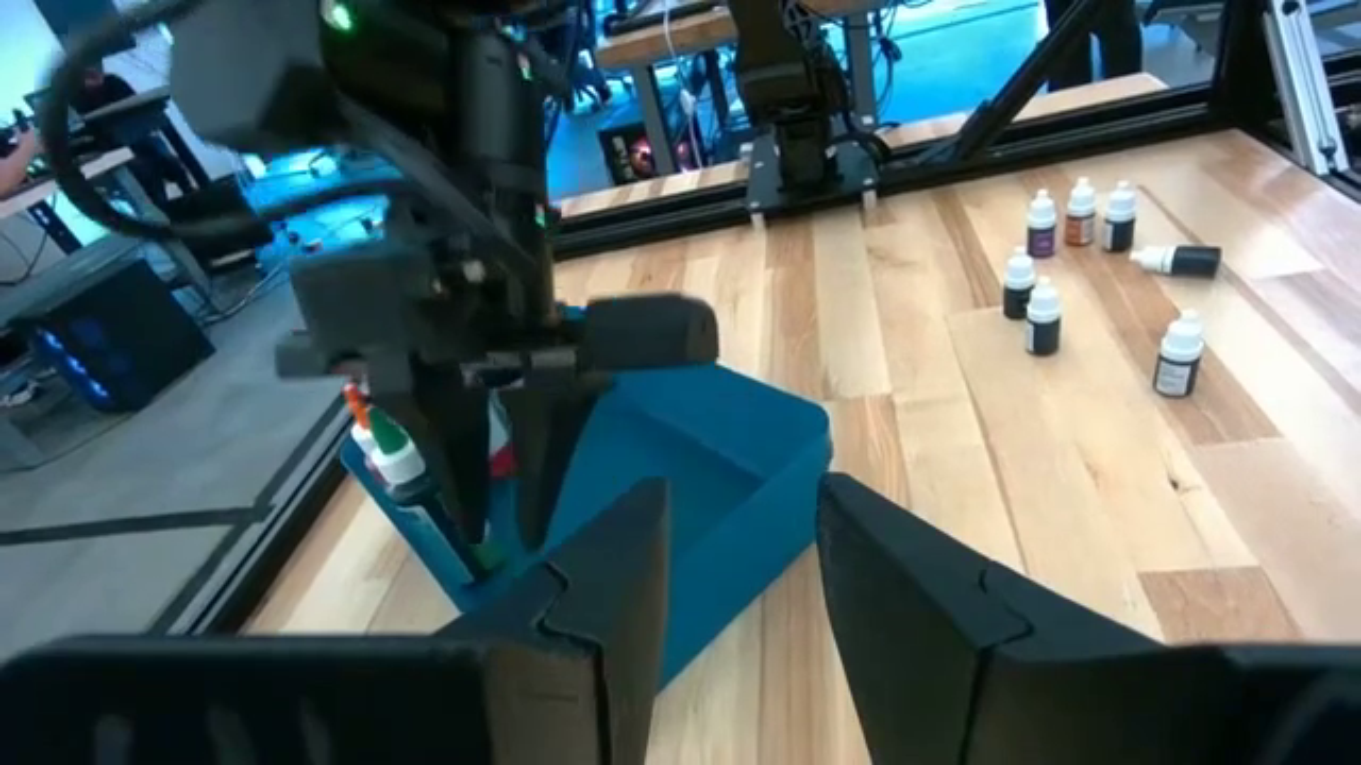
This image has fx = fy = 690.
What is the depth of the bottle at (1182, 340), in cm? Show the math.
Physical size: about 4.8 cm
Edge pixels: (1170, 397), (1190, 310)
Size in pixels = sqrt((1190 - 1170)^2 + (397 - 310)^2) = 89 px
Depth = focal length * physical size / size in pixels = 690 * 4.8 / 89 = 37.2 cm
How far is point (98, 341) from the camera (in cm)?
278.3
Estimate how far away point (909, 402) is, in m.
0.42
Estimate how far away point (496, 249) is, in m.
0.24
